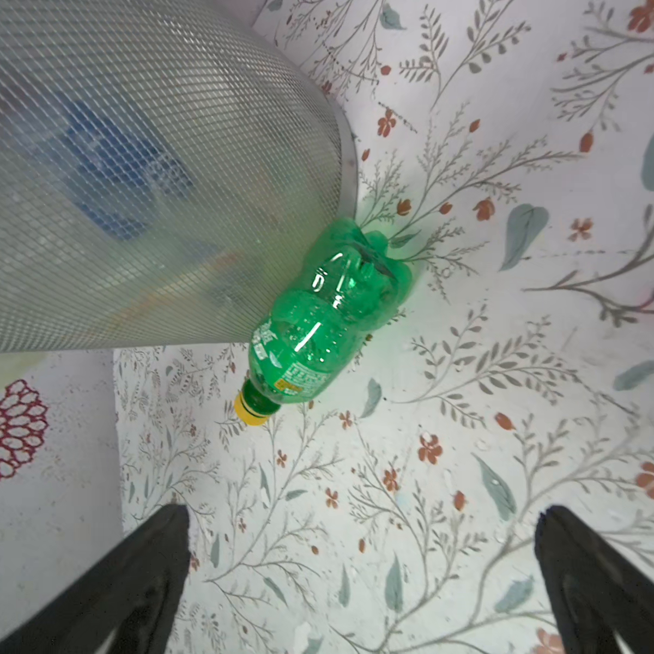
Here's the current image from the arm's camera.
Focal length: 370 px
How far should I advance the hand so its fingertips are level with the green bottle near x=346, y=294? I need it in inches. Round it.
5
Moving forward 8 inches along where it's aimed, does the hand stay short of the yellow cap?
No.
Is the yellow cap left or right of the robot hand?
left
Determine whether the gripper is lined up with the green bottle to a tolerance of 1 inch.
Yes.
